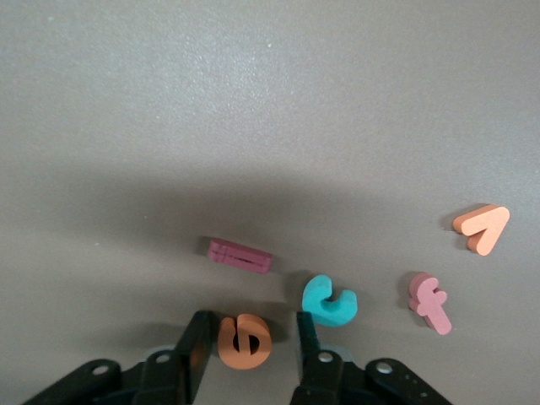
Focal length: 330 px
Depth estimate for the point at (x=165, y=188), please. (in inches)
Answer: Approximately 5.5 in
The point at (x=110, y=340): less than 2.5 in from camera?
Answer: No
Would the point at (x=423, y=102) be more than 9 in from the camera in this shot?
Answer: No
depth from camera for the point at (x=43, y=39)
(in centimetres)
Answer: Approximately 12.4 cm
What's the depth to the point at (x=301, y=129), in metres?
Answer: Approximately 0.143 m
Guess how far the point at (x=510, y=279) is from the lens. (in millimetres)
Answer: Approximately 171 mm
